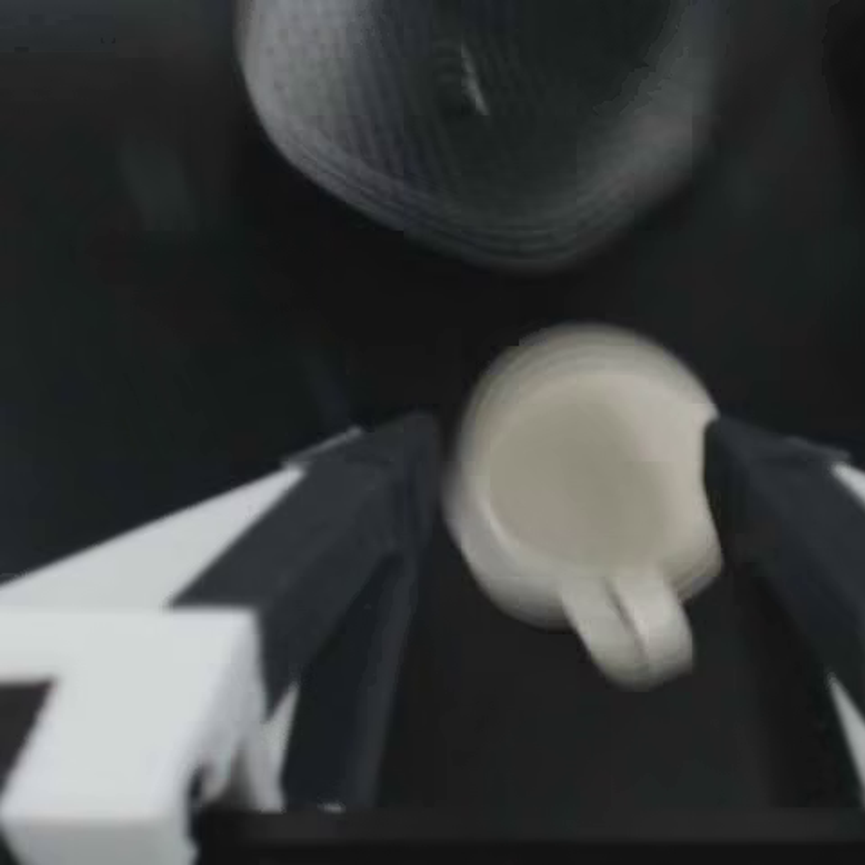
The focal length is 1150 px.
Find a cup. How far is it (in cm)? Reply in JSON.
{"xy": [577, 476], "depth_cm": 41.7}
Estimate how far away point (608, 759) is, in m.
0.397
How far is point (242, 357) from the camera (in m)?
0.400
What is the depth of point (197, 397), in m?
0.392
